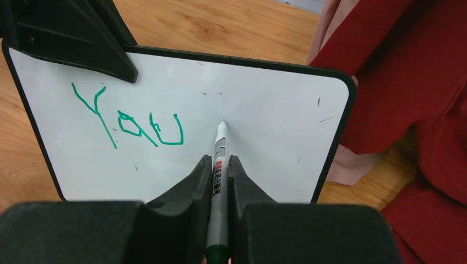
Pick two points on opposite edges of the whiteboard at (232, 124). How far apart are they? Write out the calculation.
Real size ≈ 29.5 cm
Edges: (32, 124), (343, 125)
Size in pixels = √((343 − 32)² + (125 − 124)²) = 311 px
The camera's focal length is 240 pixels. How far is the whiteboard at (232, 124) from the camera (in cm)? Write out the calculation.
Depth = focal length × real size ÷ size in pixels = 240 × 29.5 ÷ 311 = 22.8 cm
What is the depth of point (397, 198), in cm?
31.4
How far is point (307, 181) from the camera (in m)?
0.232
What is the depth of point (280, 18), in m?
0.497
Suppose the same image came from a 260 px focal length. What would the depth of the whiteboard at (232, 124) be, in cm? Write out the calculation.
Depth = focal length × real size ÷ size in pixels = 260 × 29.5 ÷ 311 = 24.7 cm
